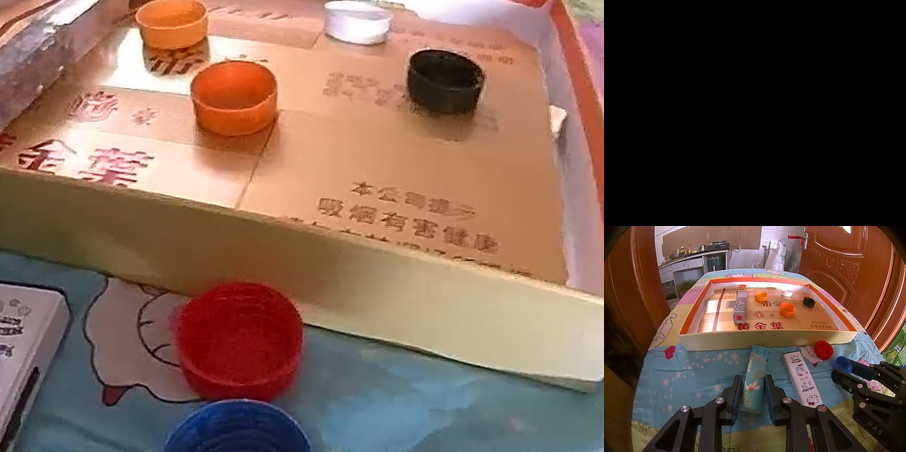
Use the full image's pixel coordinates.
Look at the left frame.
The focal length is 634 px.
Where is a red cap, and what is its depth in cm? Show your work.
Pixel: (240, 342)
Opposite edges: (172, 341), (303, 341)
Size in the image = 303 − 172 = 131 px
Physical size ≈ 3.1 cm
Distance from the camera = focal length × physical size ÷ size in the image = 634 × 3.1 ÷ 131 = 15.0 cm
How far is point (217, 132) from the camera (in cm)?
21.3
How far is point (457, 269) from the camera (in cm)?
13.4
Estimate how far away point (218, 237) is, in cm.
15.0
